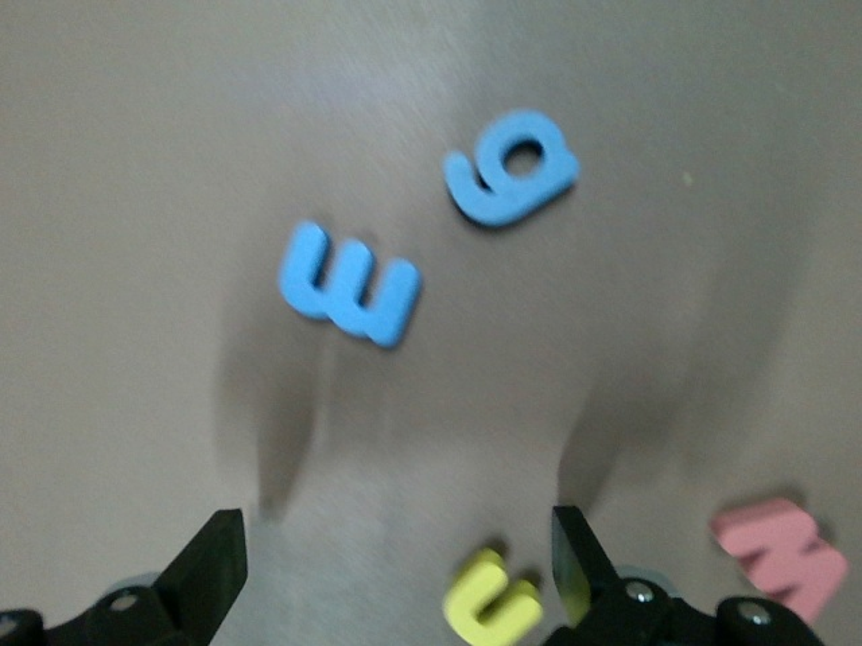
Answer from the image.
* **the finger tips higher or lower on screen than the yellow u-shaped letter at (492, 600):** higher
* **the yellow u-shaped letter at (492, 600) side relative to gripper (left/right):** right
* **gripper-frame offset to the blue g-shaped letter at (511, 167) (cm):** right: 3.2, up: 10.5, back: 0.7
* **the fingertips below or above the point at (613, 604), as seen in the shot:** above
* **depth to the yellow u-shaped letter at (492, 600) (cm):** 16.0
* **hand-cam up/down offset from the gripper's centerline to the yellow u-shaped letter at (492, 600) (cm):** down: 2.5
